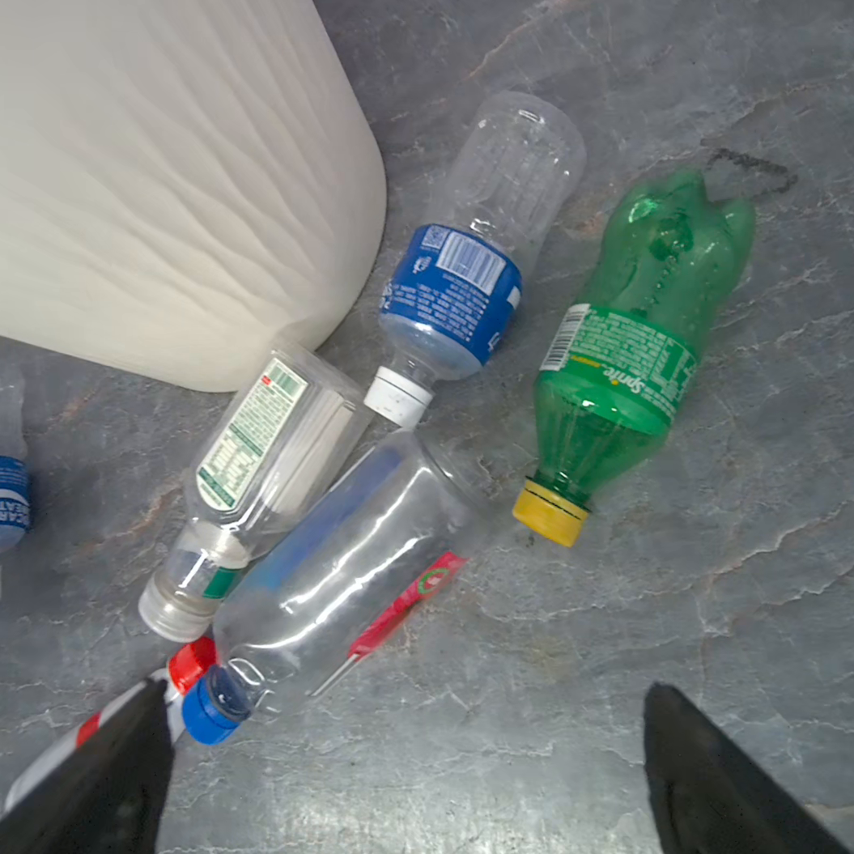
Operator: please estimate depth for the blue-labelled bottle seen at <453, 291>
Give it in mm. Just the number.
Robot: 254
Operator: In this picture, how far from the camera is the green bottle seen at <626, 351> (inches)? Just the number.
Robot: 8.7
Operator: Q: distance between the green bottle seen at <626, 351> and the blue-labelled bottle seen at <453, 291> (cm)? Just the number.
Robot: 8.0
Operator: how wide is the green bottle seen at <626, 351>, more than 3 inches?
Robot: no
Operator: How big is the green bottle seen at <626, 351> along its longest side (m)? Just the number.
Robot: 0.155
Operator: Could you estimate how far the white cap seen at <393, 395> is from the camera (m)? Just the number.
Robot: 0.271
